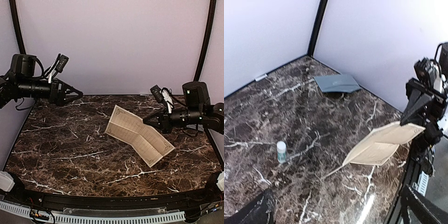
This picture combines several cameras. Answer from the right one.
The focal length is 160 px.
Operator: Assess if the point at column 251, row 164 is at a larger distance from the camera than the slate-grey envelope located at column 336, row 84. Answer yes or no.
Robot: no
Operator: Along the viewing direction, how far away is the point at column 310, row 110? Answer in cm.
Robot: 61.1cm
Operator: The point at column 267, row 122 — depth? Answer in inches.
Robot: 20.4in
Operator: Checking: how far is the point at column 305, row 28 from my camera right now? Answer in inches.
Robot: 30.0in
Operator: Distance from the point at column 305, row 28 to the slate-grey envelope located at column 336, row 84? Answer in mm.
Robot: 348mm
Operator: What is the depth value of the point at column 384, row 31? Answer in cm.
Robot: 66.5cm
